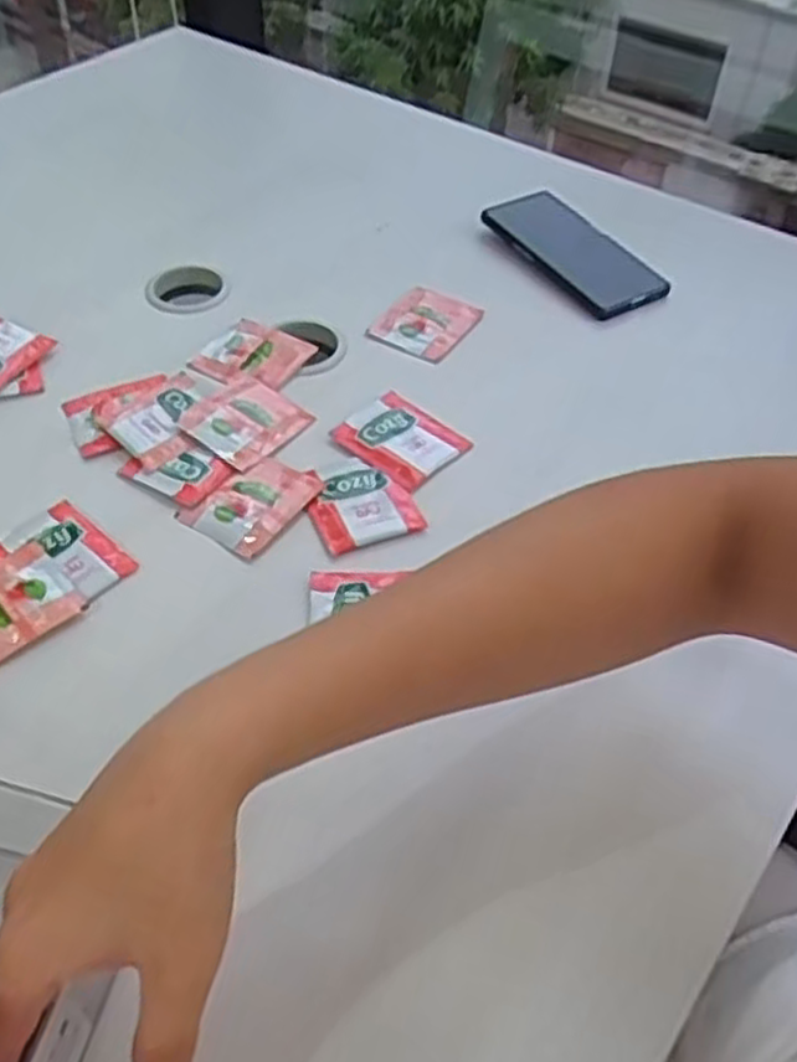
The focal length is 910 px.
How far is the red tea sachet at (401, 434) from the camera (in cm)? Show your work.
Edge pixels: (331, 432), (472, 446)
Physical span ~ 9.6 cm
Apparent span = sqrt((472 - 331)**2 + (446 - 432)**2) = 142 px
Distance = focal length * physical span / apparent span = 910 * 9.6 / 142 = 61.5 cm
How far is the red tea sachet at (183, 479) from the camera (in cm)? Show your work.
Edge pixels: (120, 470), (233, 475)
Physical span ~ 7.3 cm
Apparent span = sqrt((233 - 120)**2 + (475 - 470)**2) = 113 px
Distance = focal length * physical span / apparent span = 910 * 7.3 / 113 = 58.8 cm
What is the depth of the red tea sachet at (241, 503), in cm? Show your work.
Edge pixels: (211, 540), (313, 472)
Physical span ~ 7.8 cm
Apparent span = sqrt((313 - 211)**2 + (540 - 472)**2) = 123 px
Distance = focal length * physical span / apparent span = 910 * 7.8 / 123 = 57.7 cm
